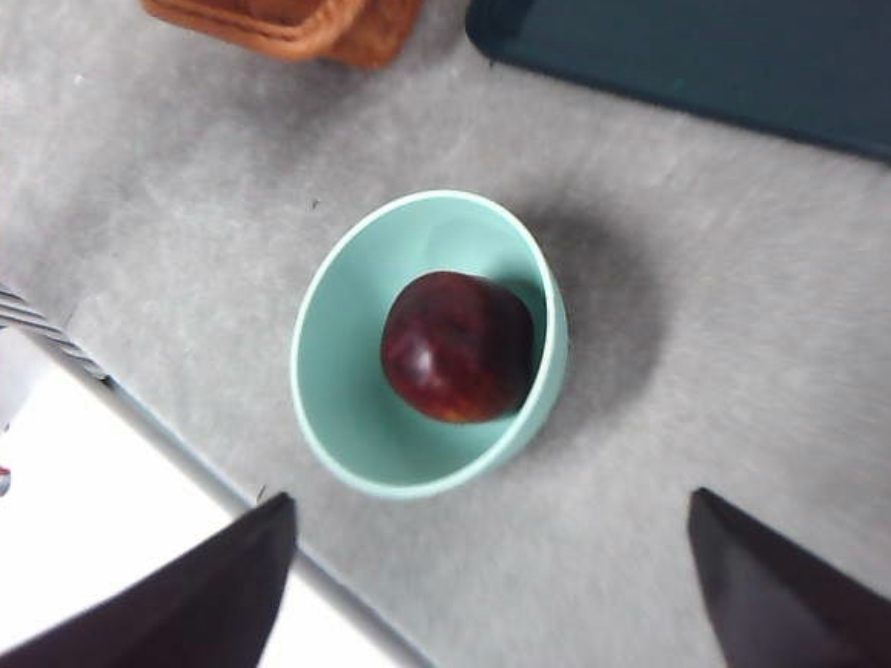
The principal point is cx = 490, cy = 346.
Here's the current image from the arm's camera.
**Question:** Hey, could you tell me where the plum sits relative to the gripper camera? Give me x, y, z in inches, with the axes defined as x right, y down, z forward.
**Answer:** [-0.5, 0.0, 9.9]

